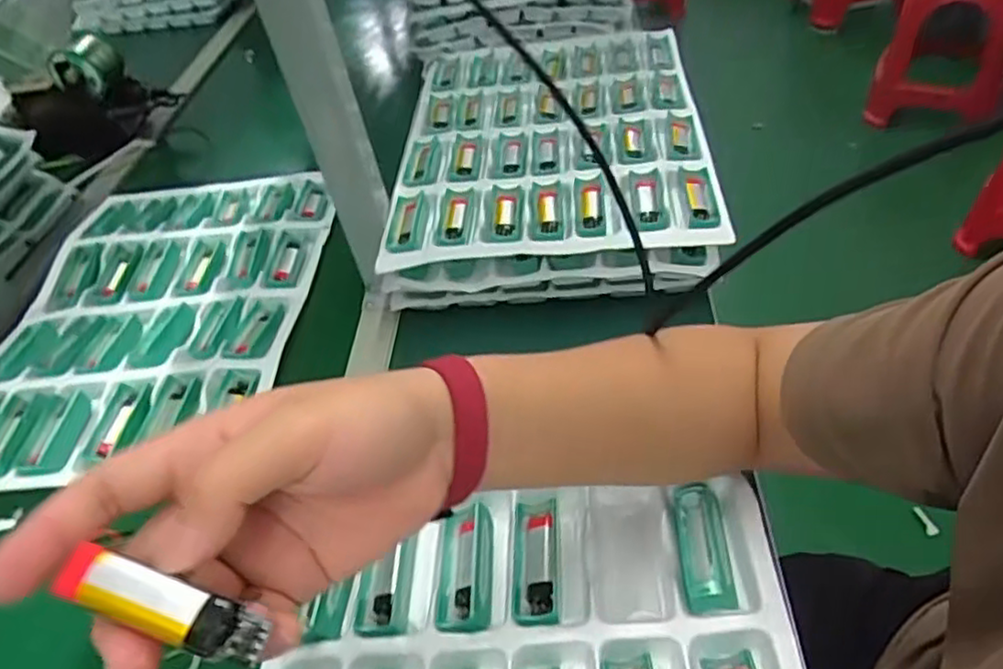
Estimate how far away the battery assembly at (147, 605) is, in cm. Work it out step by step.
Opposite edges: (60, 568), (267, 651)
Actual size ≈ 6.9 cm
Size in the image = √((267 − 60)² + (651 − 568)²) = 223 px
Focal length ≈ 680 px
Distance from the camera = focal length × actual size / size in the image = 680 × 6.9 / 223 = 21.0 cm
